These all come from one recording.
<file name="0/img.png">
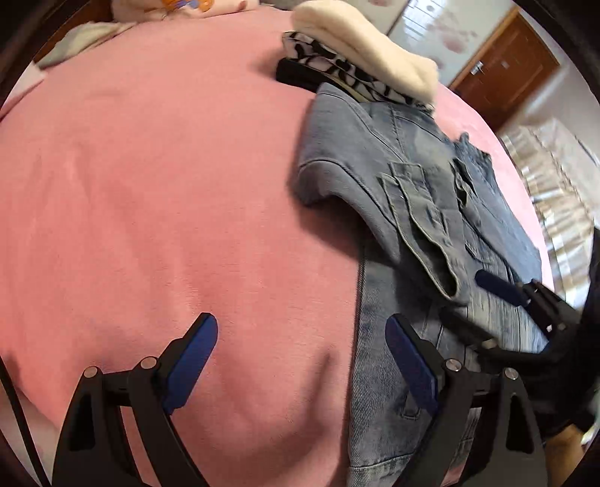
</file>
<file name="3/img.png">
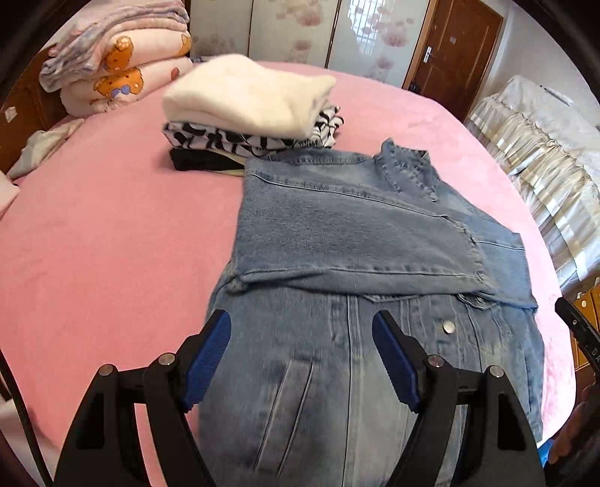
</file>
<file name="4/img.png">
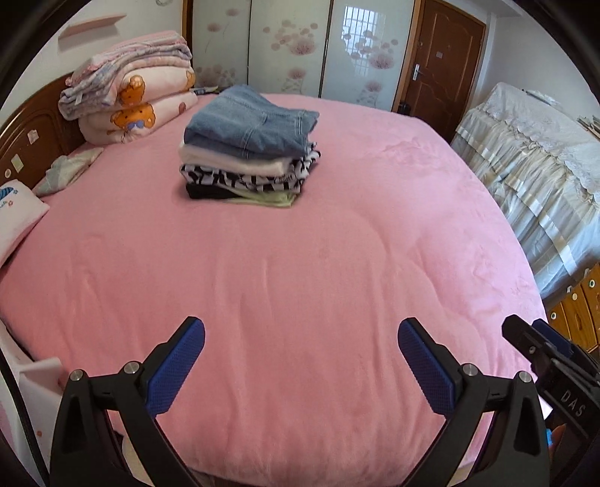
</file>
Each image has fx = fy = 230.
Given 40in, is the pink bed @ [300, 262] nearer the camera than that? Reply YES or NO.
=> YES
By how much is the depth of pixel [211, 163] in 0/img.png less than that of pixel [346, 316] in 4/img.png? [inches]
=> 6.0in
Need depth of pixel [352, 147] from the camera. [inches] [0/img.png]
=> ~8.2in
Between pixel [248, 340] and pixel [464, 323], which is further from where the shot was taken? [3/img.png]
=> pixel [464, 323]
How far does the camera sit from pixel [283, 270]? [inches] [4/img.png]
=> ~15.3in
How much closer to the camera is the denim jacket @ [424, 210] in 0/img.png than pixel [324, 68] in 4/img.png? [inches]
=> 53.6in
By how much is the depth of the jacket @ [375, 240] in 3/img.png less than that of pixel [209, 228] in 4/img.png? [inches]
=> 5.6in
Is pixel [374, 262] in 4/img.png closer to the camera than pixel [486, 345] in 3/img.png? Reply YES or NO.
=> NO
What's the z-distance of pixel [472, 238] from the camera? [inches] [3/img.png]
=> ~13.4in
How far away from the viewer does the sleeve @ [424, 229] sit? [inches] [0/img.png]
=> ~7.2in
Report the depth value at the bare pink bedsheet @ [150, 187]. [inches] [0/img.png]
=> ~6.3in
